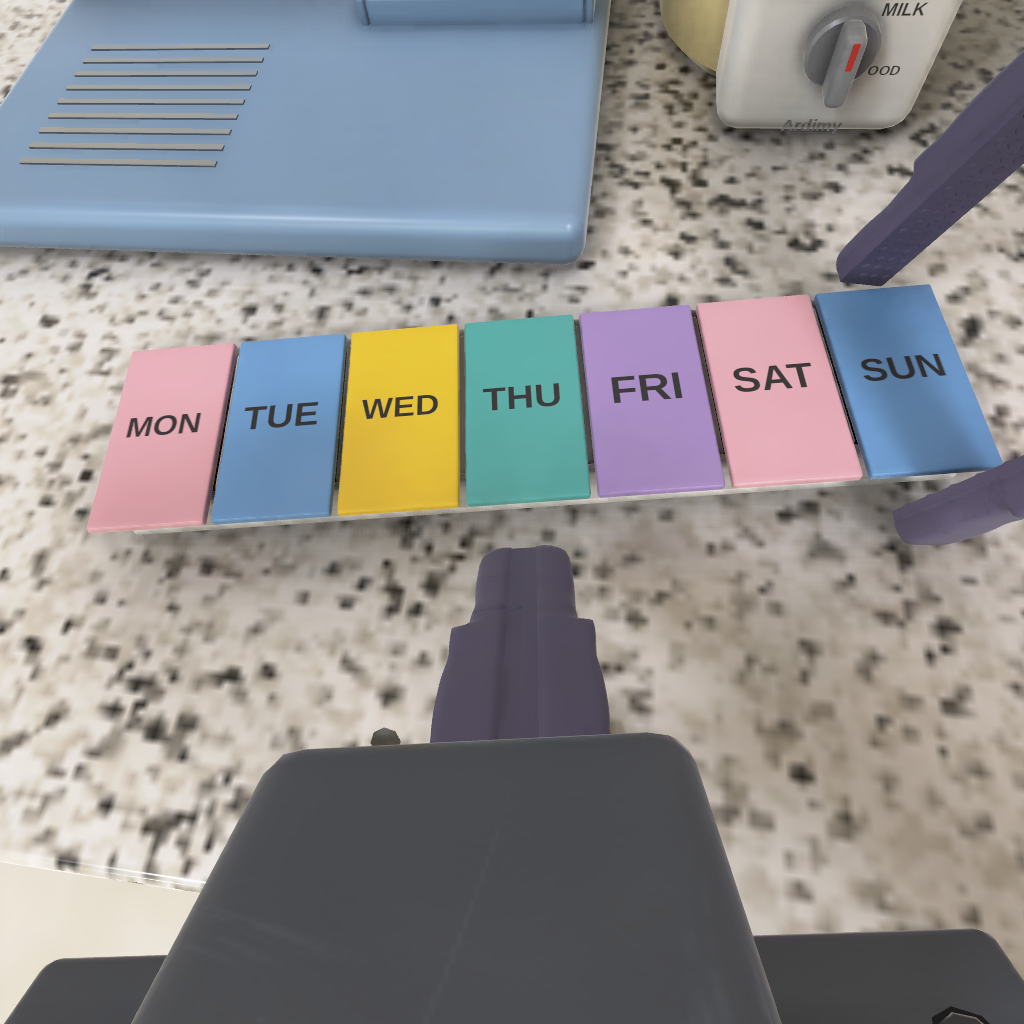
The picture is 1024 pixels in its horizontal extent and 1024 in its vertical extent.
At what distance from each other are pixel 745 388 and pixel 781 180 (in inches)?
5.26

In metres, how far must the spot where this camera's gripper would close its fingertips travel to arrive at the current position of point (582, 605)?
0.049

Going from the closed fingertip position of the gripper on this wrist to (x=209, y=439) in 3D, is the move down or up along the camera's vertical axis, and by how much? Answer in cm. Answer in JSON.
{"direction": "up", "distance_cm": 4.0}

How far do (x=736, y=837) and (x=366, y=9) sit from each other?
0.367 m

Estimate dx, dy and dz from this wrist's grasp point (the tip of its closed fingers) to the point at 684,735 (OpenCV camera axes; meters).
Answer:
(0.046, 0.047, 0.025)

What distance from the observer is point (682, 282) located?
0.265 m

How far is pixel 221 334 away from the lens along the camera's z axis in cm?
27.2

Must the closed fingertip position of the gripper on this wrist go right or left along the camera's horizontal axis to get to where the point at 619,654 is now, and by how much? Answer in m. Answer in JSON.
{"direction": "right", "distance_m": 0.029}

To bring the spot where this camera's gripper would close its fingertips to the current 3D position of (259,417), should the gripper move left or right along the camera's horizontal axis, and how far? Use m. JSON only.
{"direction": "left", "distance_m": 0.085}

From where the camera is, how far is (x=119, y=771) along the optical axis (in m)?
0.201

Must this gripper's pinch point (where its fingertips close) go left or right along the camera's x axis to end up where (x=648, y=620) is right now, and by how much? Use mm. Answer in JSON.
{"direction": "right", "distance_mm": 38}

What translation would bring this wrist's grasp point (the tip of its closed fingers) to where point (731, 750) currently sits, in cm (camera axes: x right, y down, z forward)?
(5.8, 5.1, 2.2)

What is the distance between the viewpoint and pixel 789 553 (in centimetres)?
21.3

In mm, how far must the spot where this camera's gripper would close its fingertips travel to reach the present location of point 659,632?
60

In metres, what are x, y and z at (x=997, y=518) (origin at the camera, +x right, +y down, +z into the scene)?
(0.125, 0.002, 0.174)

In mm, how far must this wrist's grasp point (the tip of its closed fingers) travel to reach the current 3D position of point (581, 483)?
43

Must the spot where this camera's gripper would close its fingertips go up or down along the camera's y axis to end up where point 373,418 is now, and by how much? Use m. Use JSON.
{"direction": "up", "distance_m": 0.046}

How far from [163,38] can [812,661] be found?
39.4 centimetres

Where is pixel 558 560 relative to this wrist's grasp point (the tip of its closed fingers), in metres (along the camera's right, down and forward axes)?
(0.007, -0.005, -0.013)

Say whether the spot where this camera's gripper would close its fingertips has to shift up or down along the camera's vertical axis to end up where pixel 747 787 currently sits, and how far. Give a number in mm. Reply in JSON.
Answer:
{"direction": "down", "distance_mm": 59}
